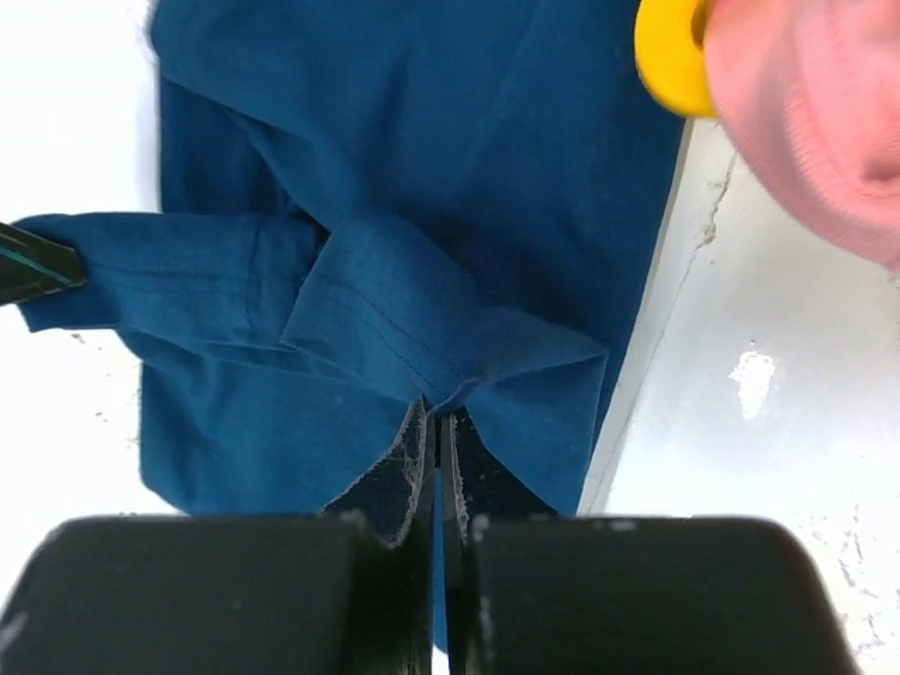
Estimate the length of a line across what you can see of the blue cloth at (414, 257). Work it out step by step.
True span ≈ 20.5 cm
Opposite edges: (83, 257), (650, 257)
Span in the image = 650 − 83 = 567 px
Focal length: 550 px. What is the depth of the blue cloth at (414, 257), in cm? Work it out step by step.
Depth = focal length × true span ÷ span in the image = 550 × 20.5 ÷ 567 = 19.9 cm
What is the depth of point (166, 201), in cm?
25.5
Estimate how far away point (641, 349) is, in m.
0.195
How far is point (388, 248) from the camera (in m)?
0.170
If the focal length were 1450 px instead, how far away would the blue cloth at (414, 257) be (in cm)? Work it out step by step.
Depth = focal length × true span ÷ span in the image = 1450 × 20.5 ÷ 567 = 52.4 cm
